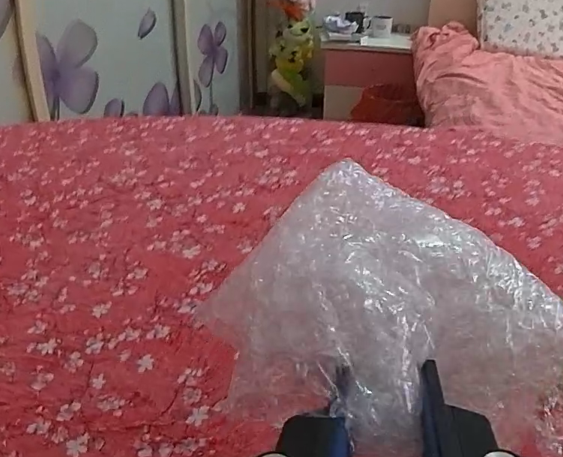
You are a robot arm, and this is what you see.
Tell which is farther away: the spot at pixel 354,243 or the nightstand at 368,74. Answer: The nightstand at 368,74
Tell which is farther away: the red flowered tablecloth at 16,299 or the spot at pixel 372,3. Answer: The spot at pixel 372,3
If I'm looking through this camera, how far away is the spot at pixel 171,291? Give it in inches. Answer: 10.9 inches
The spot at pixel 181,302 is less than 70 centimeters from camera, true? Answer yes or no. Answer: Yes
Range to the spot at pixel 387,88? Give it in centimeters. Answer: 202.4 centimeters
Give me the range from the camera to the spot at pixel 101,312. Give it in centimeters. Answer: 26.7 centimeters
